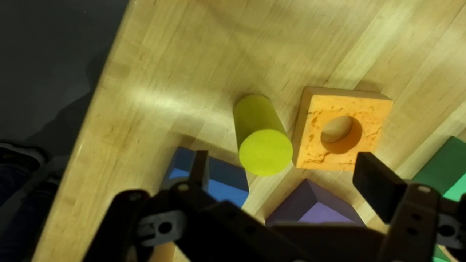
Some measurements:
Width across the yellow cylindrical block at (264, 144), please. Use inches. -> 1.4 inches
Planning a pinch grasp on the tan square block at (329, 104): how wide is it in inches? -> 3.0 inches
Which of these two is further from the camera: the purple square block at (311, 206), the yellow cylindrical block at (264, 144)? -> The purple square block
